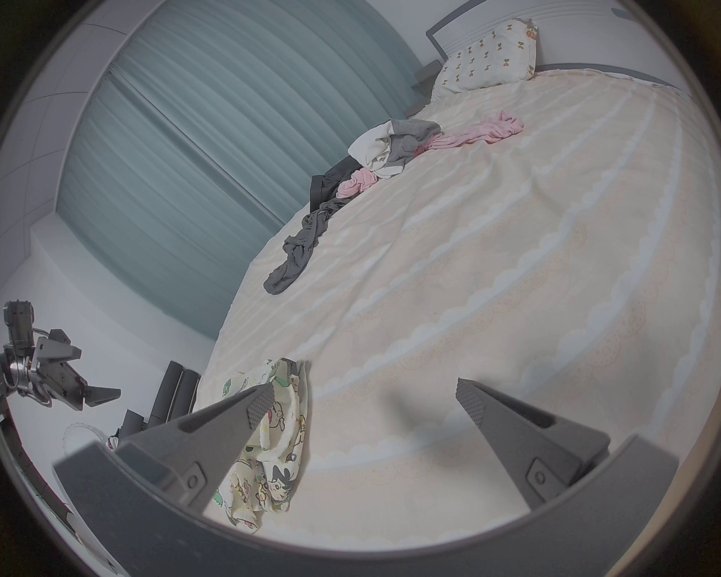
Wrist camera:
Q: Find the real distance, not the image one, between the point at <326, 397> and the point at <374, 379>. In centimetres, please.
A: 6.3 cm.
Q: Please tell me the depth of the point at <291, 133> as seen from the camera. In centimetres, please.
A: 110.1 cm.
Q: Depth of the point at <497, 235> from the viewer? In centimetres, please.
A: 16.6 cm.
